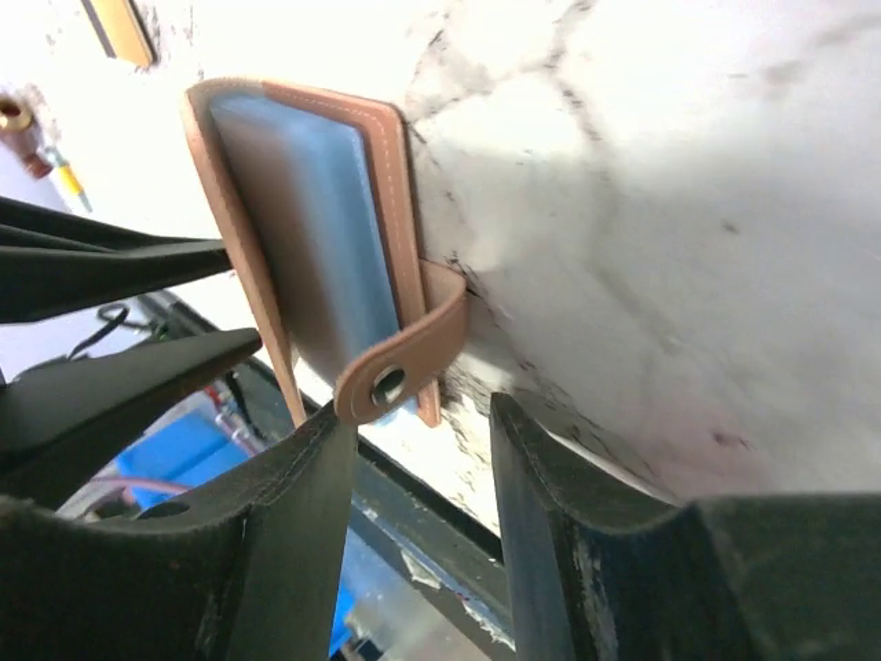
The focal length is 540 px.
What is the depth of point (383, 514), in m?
0.328
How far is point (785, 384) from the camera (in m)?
0.089
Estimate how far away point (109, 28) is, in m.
0.211
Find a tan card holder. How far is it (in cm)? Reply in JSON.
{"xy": [264, 234], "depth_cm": 15.4}
